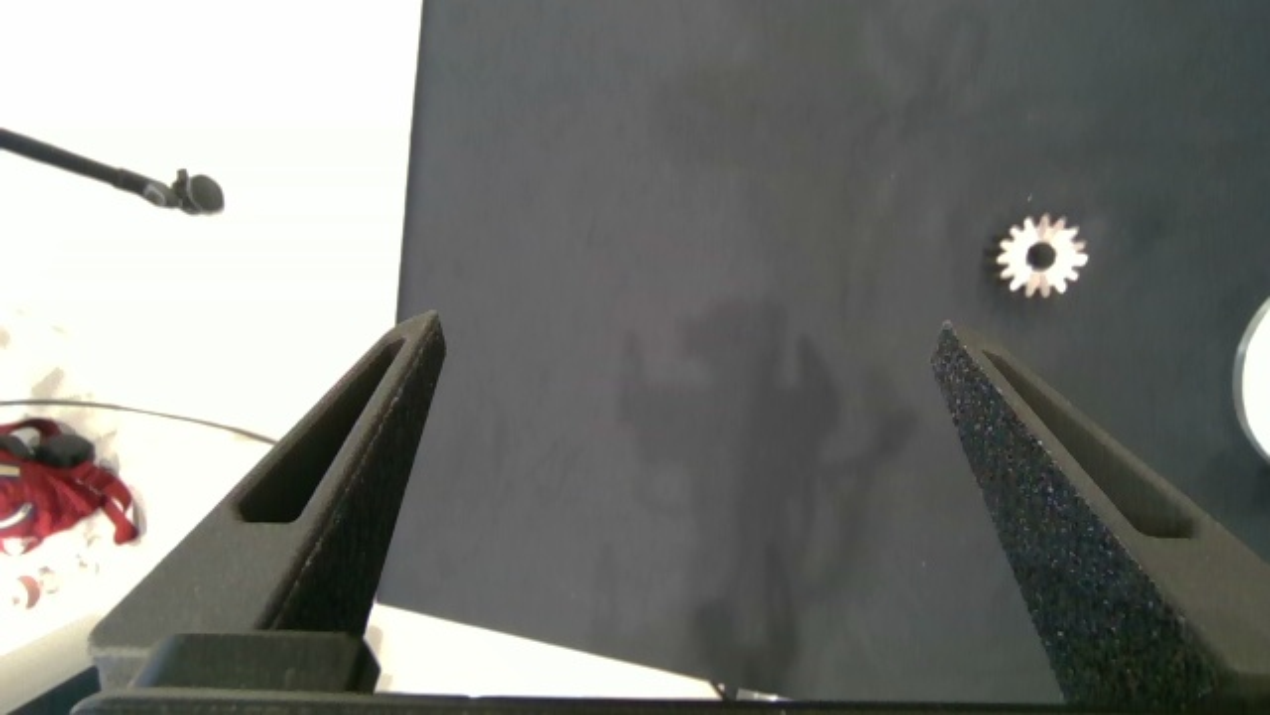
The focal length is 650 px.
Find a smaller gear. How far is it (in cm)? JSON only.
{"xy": [1042, 257], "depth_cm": 34.7}
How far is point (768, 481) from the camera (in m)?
0.402
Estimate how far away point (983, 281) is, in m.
0.368
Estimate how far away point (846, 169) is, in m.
0.376
